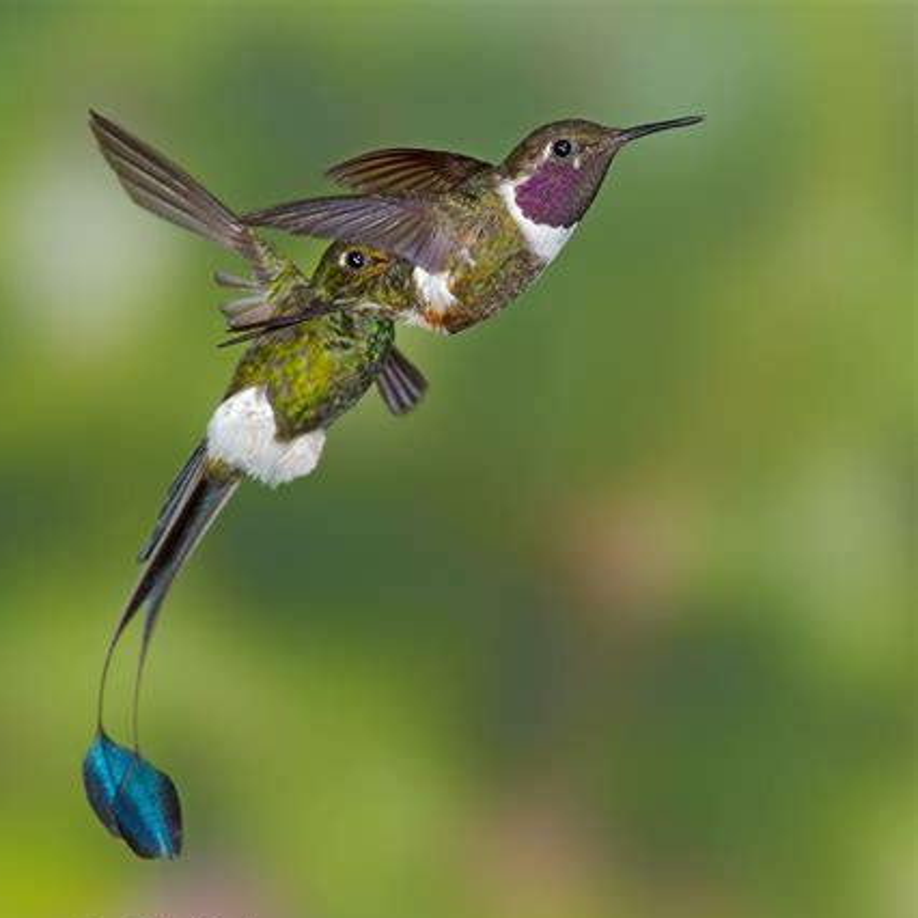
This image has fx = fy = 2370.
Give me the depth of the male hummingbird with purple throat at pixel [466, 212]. 44.0 centimetres
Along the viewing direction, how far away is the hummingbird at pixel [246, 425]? 47.3 centimetres
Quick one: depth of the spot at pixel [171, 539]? 45.5 centimetres
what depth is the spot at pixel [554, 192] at 42.7 centimetres
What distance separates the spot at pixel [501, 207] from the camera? 43.8 centimetres
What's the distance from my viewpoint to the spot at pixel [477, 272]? 43.7 centimetres
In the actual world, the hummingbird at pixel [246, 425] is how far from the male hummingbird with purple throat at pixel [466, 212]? 6.7 centimetres
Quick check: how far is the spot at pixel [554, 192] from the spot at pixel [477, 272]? 2.2 centimetres
